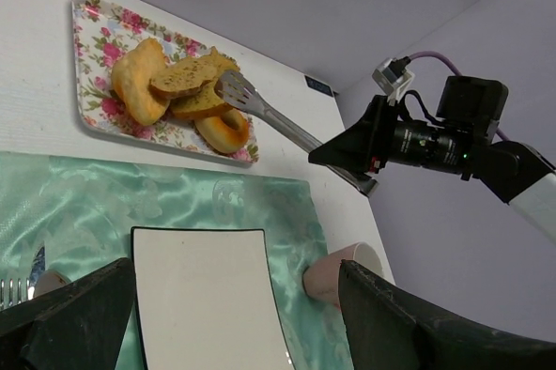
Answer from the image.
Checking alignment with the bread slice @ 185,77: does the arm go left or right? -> Looks like left.
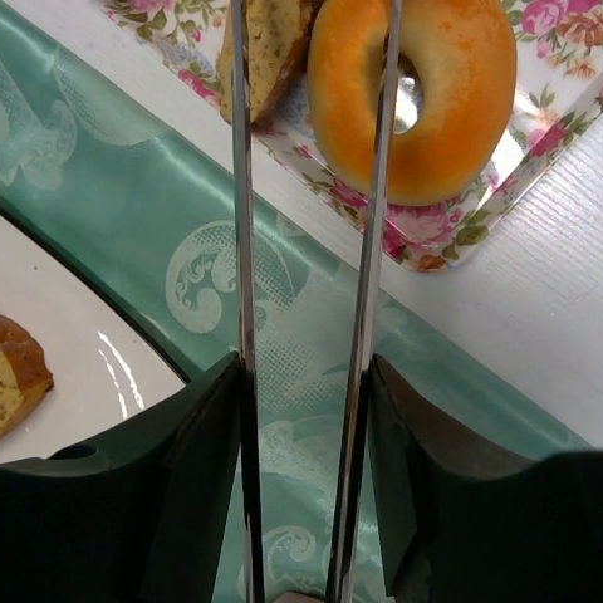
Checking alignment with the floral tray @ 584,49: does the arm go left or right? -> Looks like right.
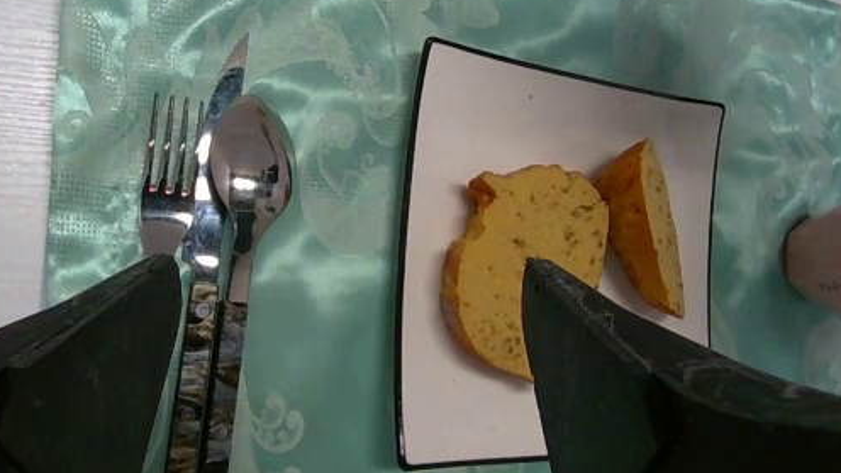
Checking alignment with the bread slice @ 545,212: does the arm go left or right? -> Looks like right.
